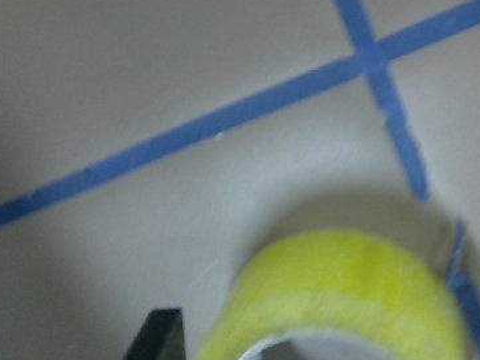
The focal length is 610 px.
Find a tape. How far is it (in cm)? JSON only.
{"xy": [337, 322], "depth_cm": 20.9}
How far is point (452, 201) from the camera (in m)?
0.249
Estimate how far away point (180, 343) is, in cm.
14.3
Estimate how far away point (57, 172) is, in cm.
27.3
